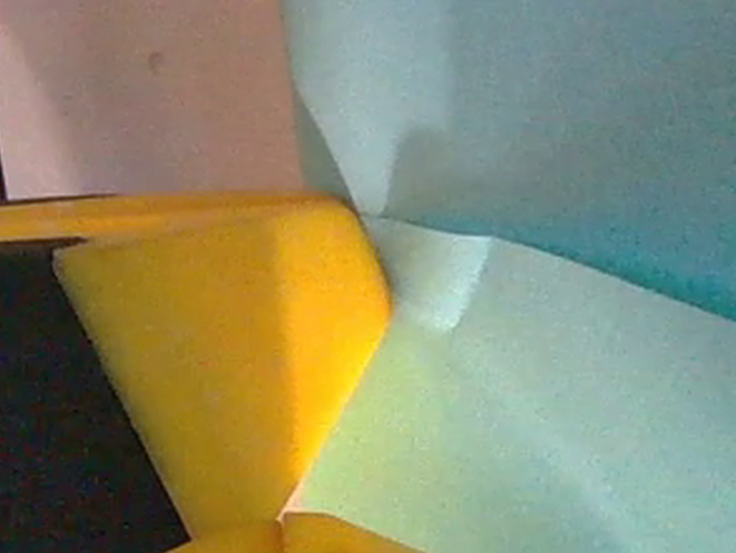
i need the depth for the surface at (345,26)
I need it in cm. 11.1 cm
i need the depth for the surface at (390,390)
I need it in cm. 12.3 cm
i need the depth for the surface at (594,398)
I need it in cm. 10.2 cm
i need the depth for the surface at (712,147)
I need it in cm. 8.6 cm
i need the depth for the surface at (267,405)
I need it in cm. 9.9 cm
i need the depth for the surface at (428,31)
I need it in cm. 10.3 cm
